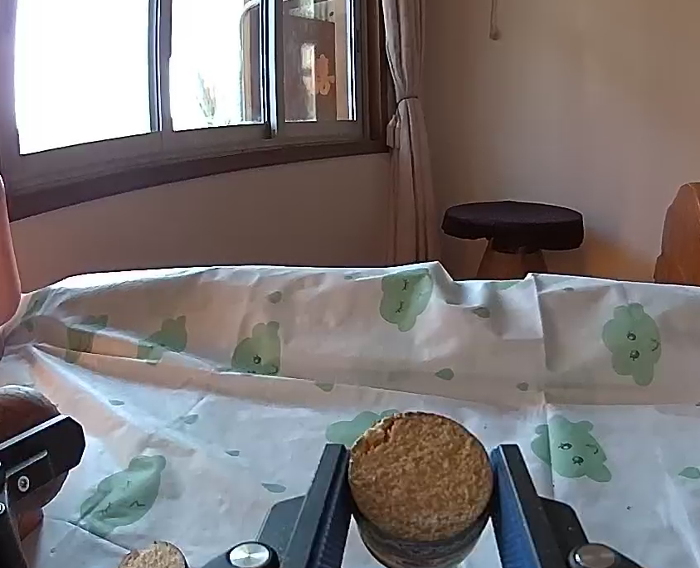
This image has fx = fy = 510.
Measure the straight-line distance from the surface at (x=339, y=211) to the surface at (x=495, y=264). The real-world distance between the surface at (x=339, y=211) and the surface at (x=495, y=264) is approximately 0.69 metres.
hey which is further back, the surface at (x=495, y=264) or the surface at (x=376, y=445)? Of the pair the surface at (x=495, y=264) and the surface at (x=376, y=445), the one farther out is the surface at (x=495, y=264).
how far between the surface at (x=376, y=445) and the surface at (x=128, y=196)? The estimated distance from the surface at (x=128, y=196) to the surface at (x=376, y=445) is 1.44 metres.
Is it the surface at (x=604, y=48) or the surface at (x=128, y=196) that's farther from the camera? Depth comparison of the surface at (x=604, y=48) and the surface at (x=128, y=196): the farther is the surface at (x=604, y=48).
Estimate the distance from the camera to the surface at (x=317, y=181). The picture puts the surface at (x=317, y=181) at a depth of 2.02 metres.
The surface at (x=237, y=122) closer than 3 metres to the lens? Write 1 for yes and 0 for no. 1
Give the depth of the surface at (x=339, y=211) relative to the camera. By my estimate, the surface at (x=339, y=211) is 2.15 metres from the camera.
